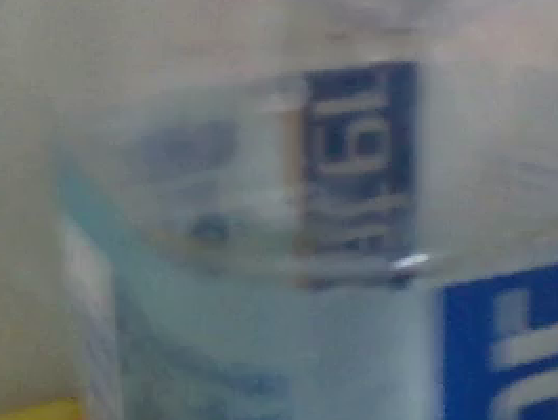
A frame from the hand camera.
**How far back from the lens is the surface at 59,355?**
0.095 metres

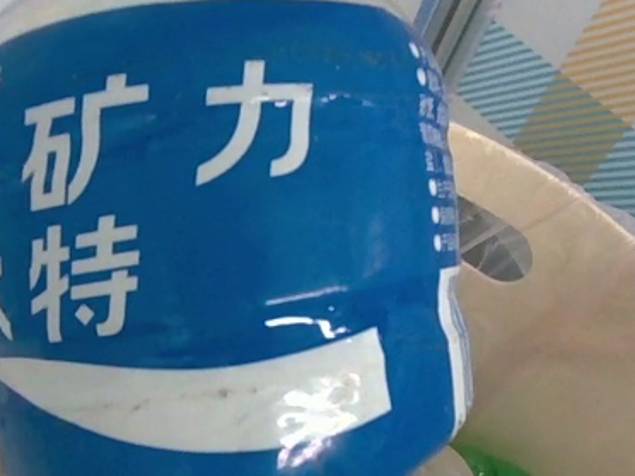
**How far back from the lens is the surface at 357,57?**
0.060 metres

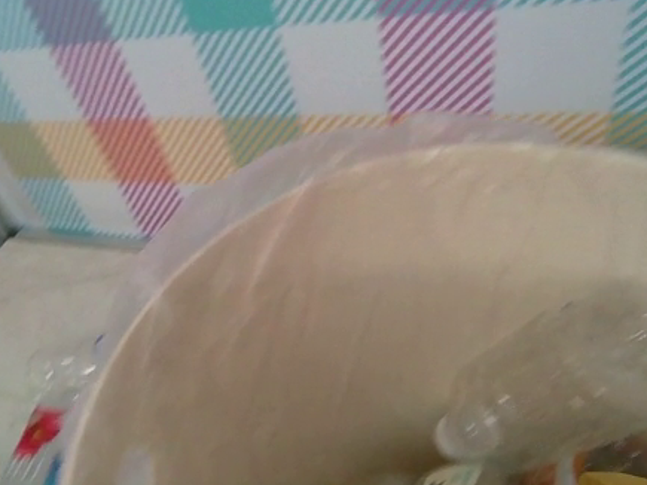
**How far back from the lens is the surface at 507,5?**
0.453 metres

